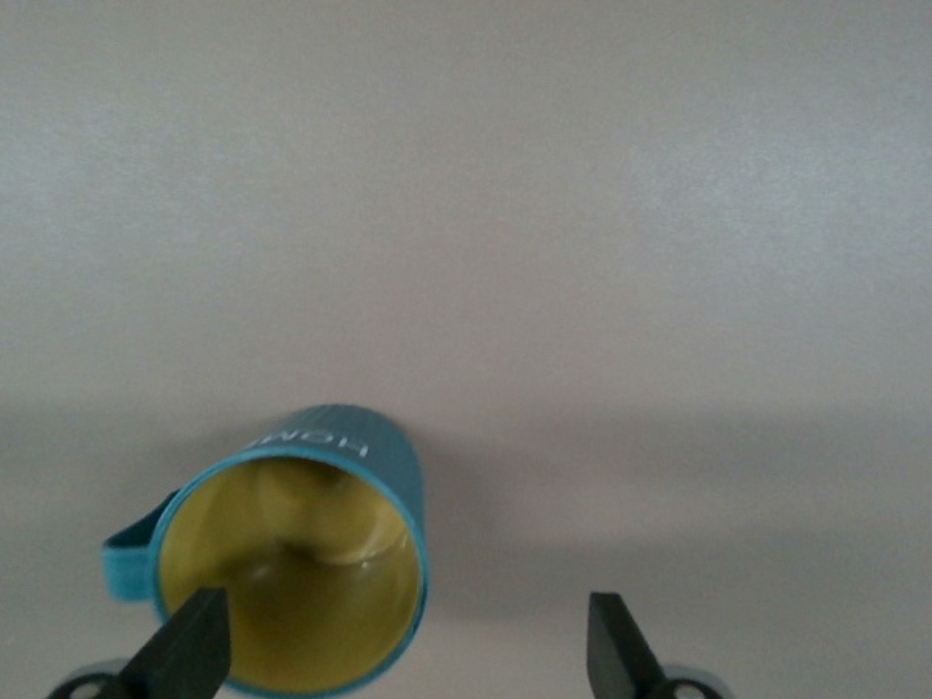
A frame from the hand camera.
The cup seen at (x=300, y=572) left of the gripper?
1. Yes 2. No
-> 1. Yes
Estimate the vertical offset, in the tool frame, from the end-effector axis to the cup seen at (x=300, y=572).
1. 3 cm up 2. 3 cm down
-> 2. 3 cm down
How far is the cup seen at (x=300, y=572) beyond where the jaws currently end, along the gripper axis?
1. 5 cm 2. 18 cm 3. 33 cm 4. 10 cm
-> 4. 10 cm
